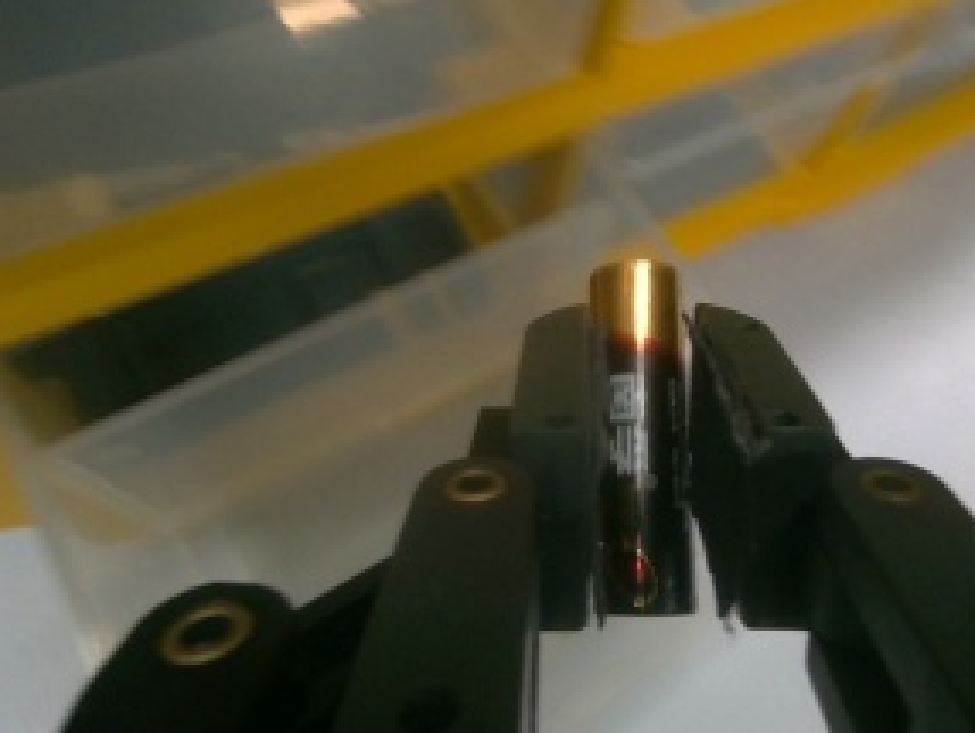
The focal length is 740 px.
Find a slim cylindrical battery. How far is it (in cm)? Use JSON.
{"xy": [646, 571], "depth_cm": 8.6}
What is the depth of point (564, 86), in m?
0.143
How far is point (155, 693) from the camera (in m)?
0.050
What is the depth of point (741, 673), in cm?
21.7
